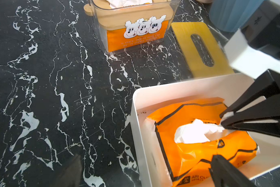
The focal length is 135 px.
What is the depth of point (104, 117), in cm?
24.3
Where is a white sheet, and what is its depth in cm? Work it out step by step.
Location: (195, 133)
Edge pixels: (175, 132), (224, 128)
Size in the image = √((224 - 175)² + (132 - 128)²) = 49 px
Physical size ≈ 6.4 cm
Distance from the camera = focal length × physical size / size in the image = 135 × 6.4 / 49 = 17.6 cm
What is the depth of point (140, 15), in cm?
26.1
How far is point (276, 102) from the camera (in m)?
0.143
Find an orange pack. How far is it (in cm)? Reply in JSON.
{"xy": [193, 156], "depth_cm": 15.7}
